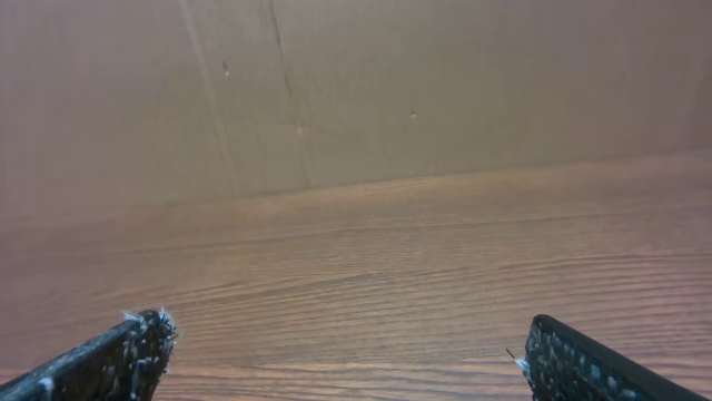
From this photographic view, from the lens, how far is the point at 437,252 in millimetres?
425

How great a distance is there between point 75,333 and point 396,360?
35.9cm

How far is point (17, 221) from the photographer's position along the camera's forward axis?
30.08 inches

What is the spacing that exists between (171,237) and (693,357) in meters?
0.621

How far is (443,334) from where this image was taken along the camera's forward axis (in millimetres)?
317

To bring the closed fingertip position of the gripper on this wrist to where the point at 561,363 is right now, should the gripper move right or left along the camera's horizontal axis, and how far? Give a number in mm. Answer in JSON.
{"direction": "right", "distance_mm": 47}

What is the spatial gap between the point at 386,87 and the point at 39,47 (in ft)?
1.918

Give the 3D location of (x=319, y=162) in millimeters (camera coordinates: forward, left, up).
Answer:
(635, 58, 64)

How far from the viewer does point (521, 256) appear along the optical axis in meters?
0.393

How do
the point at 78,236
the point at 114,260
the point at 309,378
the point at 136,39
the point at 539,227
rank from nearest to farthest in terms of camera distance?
the point at 309,378 < the point at 539,227 < the point at 114,260 < the point at 136,39 < the point at 78,236

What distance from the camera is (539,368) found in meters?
0.090

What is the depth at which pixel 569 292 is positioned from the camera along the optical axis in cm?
33.6

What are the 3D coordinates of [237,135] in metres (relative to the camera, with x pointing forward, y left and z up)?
(0.631, 0.202, 0.110)

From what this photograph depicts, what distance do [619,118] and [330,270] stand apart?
0.501m

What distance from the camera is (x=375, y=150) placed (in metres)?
0.616

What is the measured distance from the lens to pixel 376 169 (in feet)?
2.066

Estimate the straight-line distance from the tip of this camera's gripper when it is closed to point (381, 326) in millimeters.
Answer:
258

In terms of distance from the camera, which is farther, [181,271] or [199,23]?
[199,23]

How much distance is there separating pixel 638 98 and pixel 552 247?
1.064 ft

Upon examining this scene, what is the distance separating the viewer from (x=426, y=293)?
36.6 cm

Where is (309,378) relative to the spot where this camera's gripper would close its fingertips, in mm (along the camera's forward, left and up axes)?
(204, 36, -114)

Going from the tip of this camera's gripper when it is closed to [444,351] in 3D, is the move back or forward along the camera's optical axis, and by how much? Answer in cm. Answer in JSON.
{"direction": "forward", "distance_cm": 20.7}

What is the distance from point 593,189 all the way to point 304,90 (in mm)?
450

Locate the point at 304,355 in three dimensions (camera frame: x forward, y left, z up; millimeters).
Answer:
(320, 43, -140)

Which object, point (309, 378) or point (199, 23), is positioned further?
point (199, 23)

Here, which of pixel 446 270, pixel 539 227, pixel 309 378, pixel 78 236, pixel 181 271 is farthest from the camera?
pixel 78 236

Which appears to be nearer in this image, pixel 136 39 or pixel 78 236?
pixel 136 39
